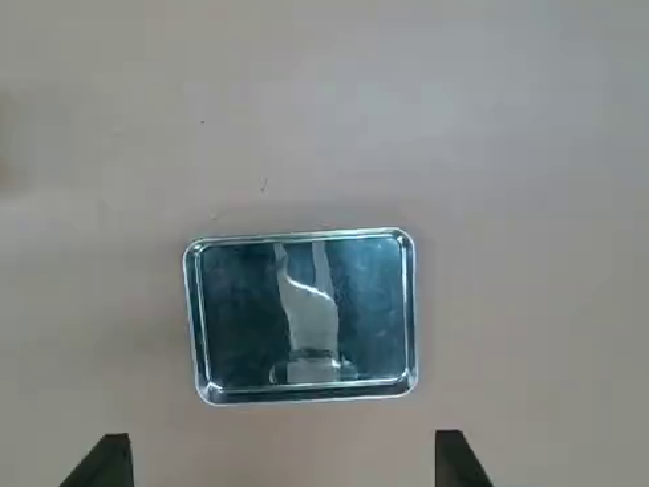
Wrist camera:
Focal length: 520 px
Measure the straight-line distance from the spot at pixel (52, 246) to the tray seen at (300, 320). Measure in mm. approx. 305 millimetres
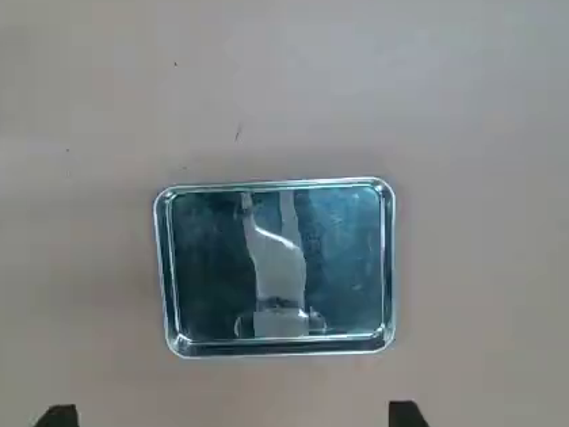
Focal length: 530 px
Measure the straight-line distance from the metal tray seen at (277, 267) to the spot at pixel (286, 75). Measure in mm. approx. 214 millimetres
